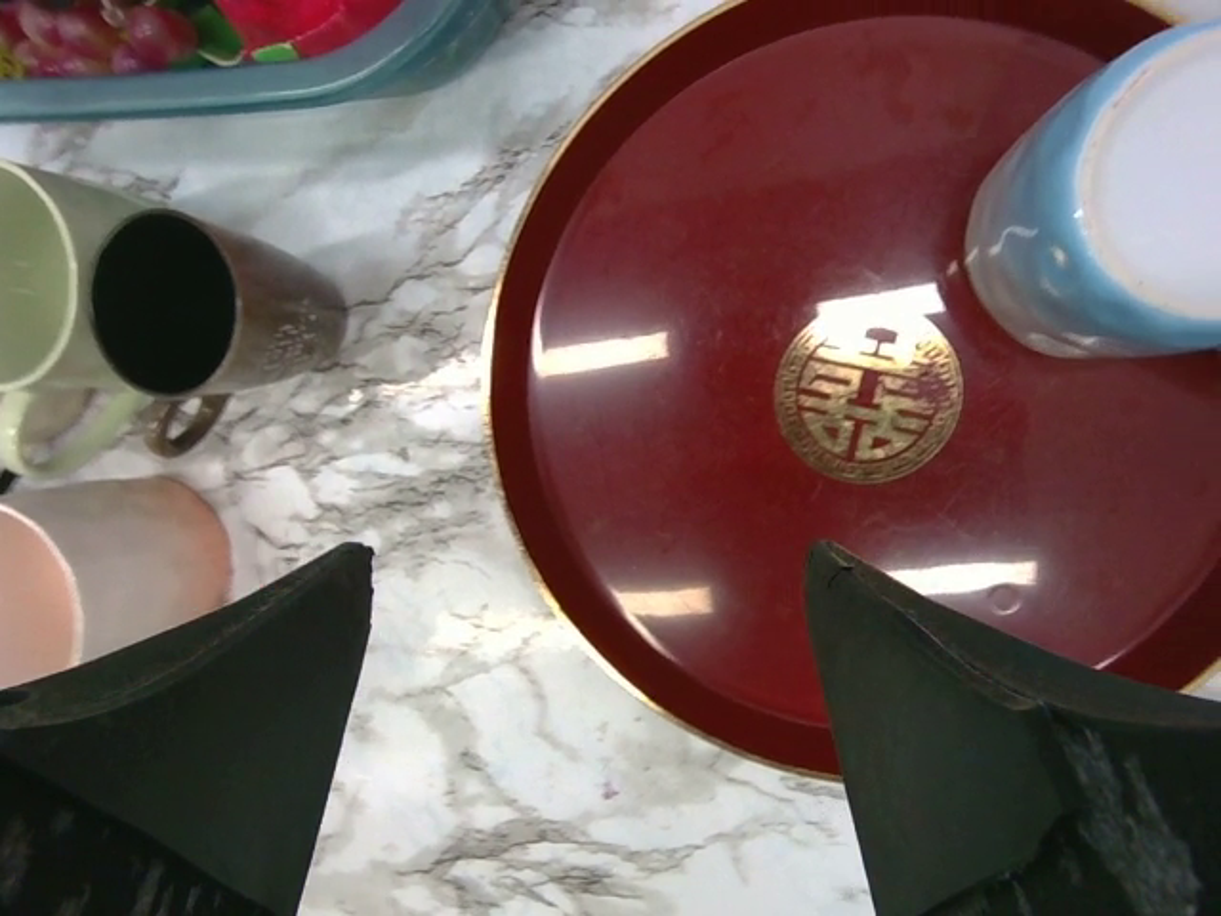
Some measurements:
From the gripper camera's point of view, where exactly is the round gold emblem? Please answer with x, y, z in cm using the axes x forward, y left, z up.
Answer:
(29.3, -9.9, 2.8)
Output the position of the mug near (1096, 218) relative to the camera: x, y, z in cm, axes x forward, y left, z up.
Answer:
(19.0, -12.3, 6.3)
